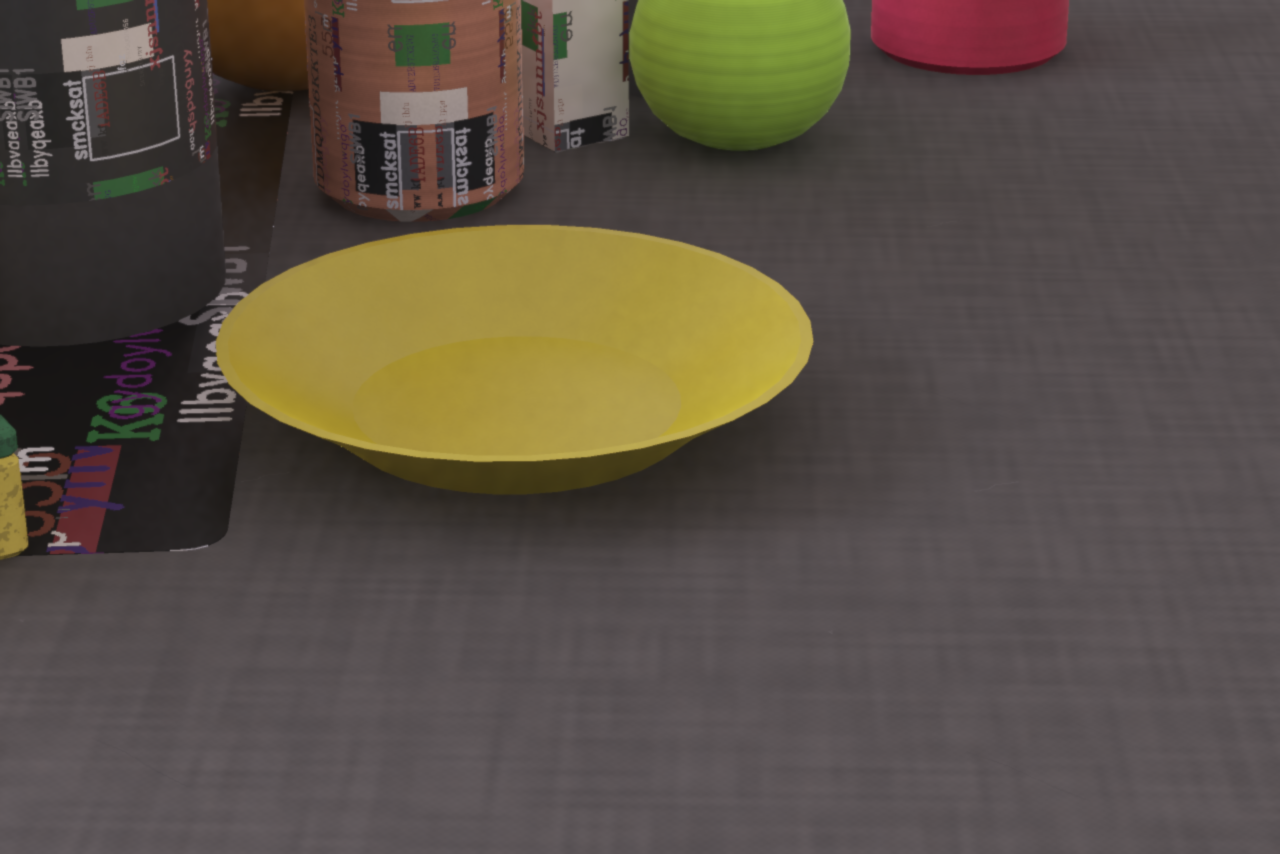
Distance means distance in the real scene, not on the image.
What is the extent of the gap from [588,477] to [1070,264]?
0.661 feet

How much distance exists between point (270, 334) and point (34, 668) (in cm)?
14.1

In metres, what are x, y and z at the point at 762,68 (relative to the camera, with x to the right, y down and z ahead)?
(0.037, -0.109, 0.824)

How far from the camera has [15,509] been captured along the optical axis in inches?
23.85

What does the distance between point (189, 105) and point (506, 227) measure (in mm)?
91

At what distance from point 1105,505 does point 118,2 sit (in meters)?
0.279

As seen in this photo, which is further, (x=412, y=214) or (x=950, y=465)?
(x=412, y=214)

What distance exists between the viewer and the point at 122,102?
700 millimetres

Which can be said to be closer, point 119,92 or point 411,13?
point 119,92

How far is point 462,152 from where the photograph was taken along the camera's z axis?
2.602 ft

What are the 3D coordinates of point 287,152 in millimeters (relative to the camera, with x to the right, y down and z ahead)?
(-112, -87, 861)

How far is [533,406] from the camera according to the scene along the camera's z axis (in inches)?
26.62

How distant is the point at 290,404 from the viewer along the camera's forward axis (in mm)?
652

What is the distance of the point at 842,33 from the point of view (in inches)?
33.12

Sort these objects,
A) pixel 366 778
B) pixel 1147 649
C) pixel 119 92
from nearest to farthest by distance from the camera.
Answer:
pixel 366 778
pixel 1147 649
pixel 119 92

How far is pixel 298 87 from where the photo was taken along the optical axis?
0.903 meters

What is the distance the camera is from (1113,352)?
2.350ft

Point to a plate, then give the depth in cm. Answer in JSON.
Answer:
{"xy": [514, 352], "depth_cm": 70.7}
